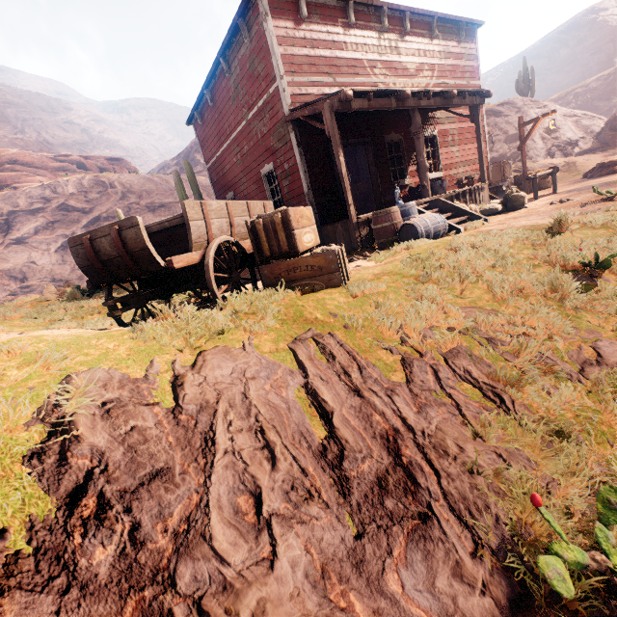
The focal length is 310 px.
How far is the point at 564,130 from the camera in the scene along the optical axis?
27391mm

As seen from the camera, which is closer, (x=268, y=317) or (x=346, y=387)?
(x=346, y=387)

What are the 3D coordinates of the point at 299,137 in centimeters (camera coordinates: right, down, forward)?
(-26, -489, 882)

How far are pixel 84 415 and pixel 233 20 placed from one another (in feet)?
37.5

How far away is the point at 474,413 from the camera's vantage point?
231cm

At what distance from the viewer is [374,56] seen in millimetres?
10055

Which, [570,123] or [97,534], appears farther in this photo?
[570,123]

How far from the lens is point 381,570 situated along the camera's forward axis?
1.51 meters

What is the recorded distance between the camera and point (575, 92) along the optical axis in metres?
50.9

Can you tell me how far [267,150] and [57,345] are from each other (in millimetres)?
9595

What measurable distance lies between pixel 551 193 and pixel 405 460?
14.7 metres

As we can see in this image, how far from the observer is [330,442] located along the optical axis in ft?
6.21

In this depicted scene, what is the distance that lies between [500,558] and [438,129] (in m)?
13.8

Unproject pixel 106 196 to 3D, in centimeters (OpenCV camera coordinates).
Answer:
(-2128, -1183, 3250)

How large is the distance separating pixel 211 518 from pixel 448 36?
54.4 ft

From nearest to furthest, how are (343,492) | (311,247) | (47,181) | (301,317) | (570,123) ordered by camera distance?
1. (343,492)
2. (301,317)
3. (311,247)
4. (570,123)
5. (47,181)

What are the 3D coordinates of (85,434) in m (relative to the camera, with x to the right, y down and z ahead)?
(-1.09, 0.62, 1.51)

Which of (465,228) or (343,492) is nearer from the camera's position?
(343,492)

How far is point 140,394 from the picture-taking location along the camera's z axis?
1.83 m

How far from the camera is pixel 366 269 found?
4.70 meters

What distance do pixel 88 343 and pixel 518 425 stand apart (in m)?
3.19

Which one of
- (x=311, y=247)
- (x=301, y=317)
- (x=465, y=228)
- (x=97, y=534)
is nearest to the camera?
(x=97, y=534)

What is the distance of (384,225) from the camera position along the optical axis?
7125 mm
